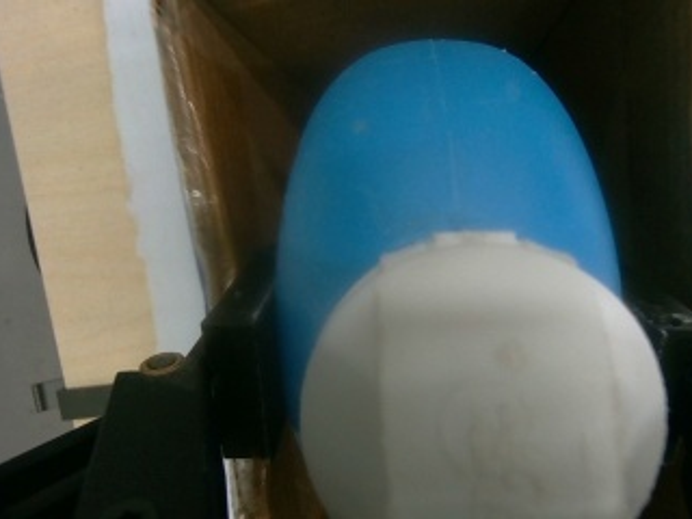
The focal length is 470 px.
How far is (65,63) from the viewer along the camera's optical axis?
0.30 m

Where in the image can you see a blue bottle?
(446, 163)

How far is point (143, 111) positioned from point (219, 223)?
20.8cm

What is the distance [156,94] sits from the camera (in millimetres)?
274

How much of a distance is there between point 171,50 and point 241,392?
68 millimetres

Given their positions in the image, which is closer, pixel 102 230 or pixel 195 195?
pixel 195 195

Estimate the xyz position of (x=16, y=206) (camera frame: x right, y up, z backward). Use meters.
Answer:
(-0.709, 0.114, -1.070)

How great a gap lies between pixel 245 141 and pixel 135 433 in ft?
0.25

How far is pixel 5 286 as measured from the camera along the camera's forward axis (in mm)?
1094

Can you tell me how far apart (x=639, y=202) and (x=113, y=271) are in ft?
0.96

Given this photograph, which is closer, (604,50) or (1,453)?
(604,50)

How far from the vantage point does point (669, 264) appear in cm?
7.7

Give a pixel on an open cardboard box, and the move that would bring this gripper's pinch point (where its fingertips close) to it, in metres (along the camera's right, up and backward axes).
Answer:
(219, 163), offset (-0.047, 0.029, 0.006)

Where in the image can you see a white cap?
(483, 379)

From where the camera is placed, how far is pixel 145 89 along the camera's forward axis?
0.903ft

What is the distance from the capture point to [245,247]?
9.3 cm

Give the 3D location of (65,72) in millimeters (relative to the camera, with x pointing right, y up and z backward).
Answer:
(-169, 113, -297)

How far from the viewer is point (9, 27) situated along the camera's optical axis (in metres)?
0.30

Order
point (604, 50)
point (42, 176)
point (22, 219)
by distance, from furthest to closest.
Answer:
point (22, 219) > point (42, 176) > point (604, 50)

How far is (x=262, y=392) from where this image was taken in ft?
0.26
